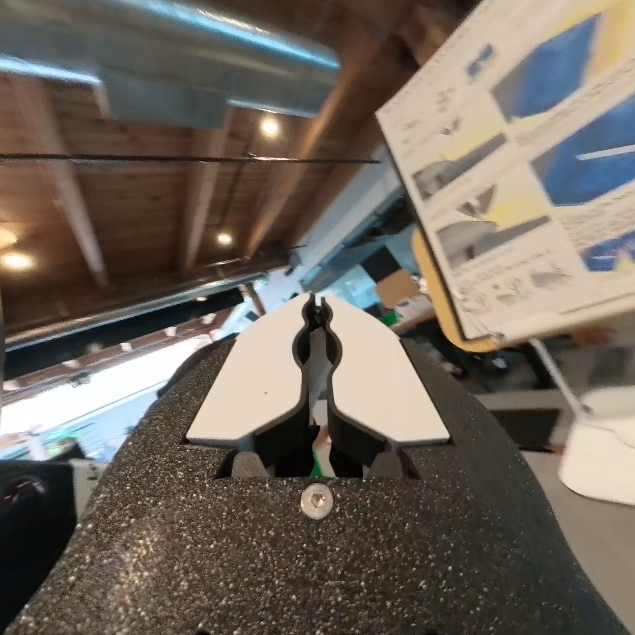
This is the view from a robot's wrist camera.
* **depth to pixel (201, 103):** 169.3 cm
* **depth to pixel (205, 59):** 150.7 cm
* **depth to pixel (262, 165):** 374.1 cm
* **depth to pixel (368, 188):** 442.0 cm
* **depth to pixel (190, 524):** 4.5 cm
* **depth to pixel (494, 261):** 36.5 cm
